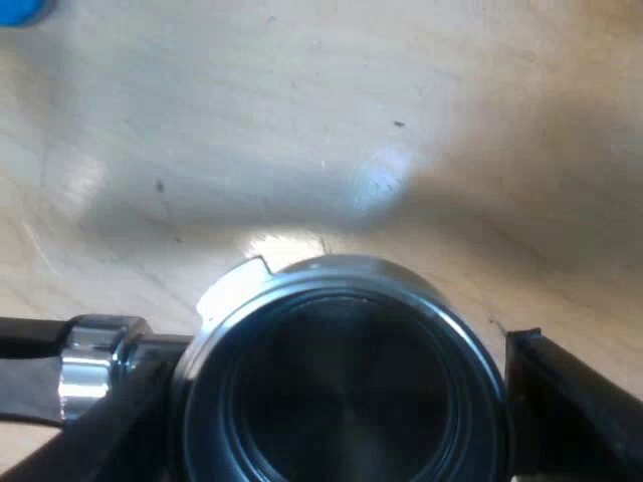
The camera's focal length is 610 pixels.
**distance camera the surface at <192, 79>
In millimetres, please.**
247 mm.

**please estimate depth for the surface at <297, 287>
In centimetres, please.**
10.7 cm.

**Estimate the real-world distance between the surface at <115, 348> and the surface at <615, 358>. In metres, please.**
0.181 m.

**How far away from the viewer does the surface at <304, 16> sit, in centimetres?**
23.2 cm.

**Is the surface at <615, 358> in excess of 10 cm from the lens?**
Yes.

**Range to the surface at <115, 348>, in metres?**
0.134 m.

